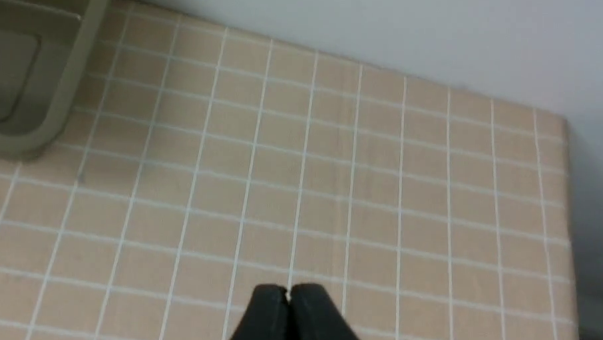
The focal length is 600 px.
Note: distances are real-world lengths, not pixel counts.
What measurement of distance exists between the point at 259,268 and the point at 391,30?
26.2 cm

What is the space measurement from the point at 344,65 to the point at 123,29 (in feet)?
0.732

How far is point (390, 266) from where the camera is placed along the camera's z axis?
0.538 metres

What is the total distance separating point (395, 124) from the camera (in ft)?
1.994

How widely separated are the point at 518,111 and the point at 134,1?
0.413m

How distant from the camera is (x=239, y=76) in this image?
0.588 metres

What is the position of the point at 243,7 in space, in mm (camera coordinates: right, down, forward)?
(-56, -159, 589)

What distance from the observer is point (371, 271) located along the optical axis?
1.745 ft

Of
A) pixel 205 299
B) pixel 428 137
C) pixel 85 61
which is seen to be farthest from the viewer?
pixel 428 137

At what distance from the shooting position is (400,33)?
59.1 cm

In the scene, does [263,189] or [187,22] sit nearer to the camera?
[263,189]

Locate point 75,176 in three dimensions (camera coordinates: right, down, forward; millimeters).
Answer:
(-191, 5, 503)

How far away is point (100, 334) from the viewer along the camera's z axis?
45.4 centimetres

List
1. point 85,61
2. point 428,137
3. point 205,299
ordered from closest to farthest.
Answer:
point 85,61 → point 205,299 → point 428,137

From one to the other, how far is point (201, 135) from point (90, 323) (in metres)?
0.190

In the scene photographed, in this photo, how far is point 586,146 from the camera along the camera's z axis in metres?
0.713

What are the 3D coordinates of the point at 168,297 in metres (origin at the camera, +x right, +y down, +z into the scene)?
(-0.107, 0.102, 0.478)

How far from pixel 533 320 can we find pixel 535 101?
23.4cm

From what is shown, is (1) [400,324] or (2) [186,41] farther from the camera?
(2) [186,41]

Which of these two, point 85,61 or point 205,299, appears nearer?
point 85,61

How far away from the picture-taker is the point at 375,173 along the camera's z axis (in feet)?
1.894

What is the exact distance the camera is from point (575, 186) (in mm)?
799

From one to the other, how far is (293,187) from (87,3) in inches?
10.14
